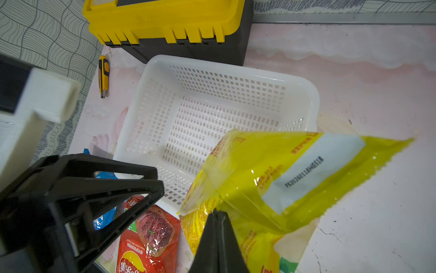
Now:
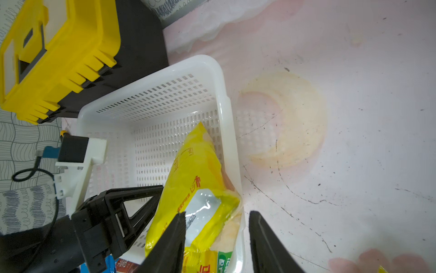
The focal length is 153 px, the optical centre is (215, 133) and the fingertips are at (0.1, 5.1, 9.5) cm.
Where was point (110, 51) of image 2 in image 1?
[227, 30]
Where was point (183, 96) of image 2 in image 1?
[257, 96]
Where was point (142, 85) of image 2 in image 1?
[235, 71]
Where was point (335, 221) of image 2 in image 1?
[335, 253]
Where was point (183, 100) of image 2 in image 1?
[253, 99]
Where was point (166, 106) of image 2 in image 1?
[233, 95]
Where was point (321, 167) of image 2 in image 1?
[343, 209]
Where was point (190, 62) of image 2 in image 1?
[293, 79]
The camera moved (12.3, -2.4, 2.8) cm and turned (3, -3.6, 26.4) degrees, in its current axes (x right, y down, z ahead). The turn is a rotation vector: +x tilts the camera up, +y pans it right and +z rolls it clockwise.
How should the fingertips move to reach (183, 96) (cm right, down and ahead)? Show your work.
Match in image 1: (257, 96)
Lens distortion: small
Corrected for the turn = (257, 96) rotated by (-3, 3.6, -26.4) degrees = (247, 87)
Disparity in x = 247 − 183 = 64 px
Pixels from centre = 247 − 215 = 32 px
Depth = (focal length × move right − pixels from centre × move ahead) / disparity = (153 × 12.3 − 32 × 2.8) / 64 = (1881.9 − 89.6) / 64 = 1792.3 / 64 = 28.0 cm
Right of the camera ≈ -6.0 cm
Down from the camera ≈ -6.3 cm
From the fingertips = (right, down, depth) − fingertips = (-6.0, -6.3, 28.0) − (0.1, 5.1, 9.5) = (-6.1, -11.4, 18.5) cm
Is that point where the fingertips would close? no
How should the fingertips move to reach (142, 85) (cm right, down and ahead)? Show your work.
Match in image 1: (235, 71)
Lens distortion: small
Corrected for the turn = (235, 71) rotated by (-3, 3.6, -26.4) degrees = (216, 75)
Disparity in x = 216 − 142 = 74 px
Pixels from centre = 216 − 215 = 1 px
Depth = (focal length × move right − pixels from centre × move ahead) / disparity = (153 × 12.3 − 1 × 2.8) / 74 = (1881.9 − 2.8) / 74 = 1879.1 / 74 = 25.4 cm
Right of the camera ≈ -12.2 cm
Down from the camera ≈ -7.4 cm
From the fingertips = (right, down, depth) − fingertips = (-12.2, -7.4, 25.4) − (0.1, 5.1, 9.5) = (-12.3, -12.5, 15.9) cm
Is that point where the fingertips would close? no
